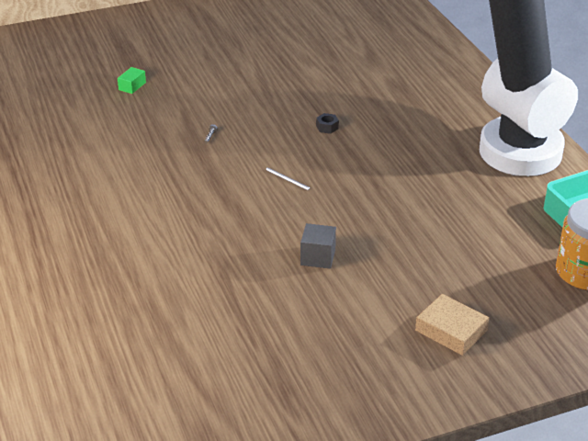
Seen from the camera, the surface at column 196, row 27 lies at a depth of 208 cm.
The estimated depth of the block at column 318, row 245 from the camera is 151 cm.
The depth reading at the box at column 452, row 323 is 141 cm.
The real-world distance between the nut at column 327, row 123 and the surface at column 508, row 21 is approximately 36 cm.
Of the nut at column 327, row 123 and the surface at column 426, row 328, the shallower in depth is the surface at column 426, row 328.
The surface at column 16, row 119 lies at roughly 183 cm from the camera.
